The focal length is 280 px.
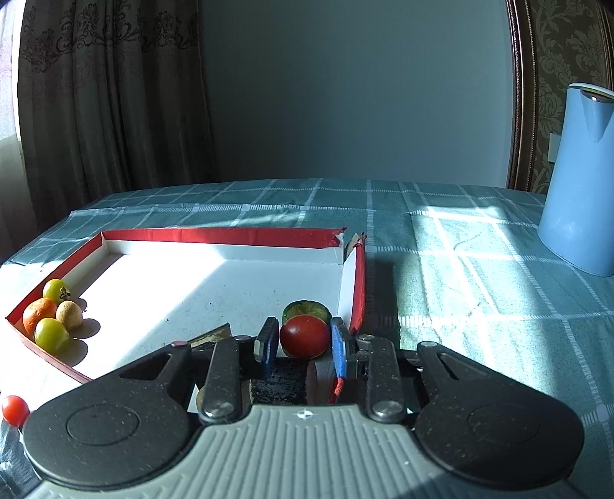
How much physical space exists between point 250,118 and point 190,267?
1.012m

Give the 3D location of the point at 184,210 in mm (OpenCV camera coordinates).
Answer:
(-196, -74, 442)

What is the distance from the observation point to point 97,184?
2.456 feet

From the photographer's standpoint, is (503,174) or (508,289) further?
(503,174)

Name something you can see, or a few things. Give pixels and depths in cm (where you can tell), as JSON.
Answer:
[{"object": "small tan fruit", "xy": [69, 313], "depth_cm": 19.1}, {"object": "red tray", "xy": [214, 233], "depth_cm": 28.8}, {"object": "blue jug", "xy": [578, 180]}, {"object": "dark red tomato", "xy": [304, 335], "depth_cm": 13.0}]

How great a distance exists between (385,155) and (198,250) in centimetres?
85.4

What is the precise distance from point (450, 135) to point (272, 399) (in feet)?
3.166

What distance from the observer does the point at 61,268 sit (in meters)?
0.247

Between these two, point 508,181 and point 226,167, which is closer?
point 508,181

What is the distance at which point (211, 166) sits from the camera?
4.147 ft

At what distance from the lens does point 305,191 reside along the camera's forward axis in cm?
48.0

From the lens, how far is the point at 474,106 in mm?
712

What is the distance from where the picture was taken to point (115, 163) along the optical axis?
0.795 meters

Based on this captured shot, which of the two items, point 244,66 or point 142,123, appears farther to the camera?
point 244,66

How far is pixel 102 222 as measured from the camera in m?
0.447

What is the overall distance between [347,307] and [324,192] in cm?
30.2

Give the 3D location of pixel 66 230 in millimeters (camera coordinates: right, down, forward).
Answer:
(-498, -54, 449)

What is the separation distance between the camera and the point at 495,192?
1.502 ft
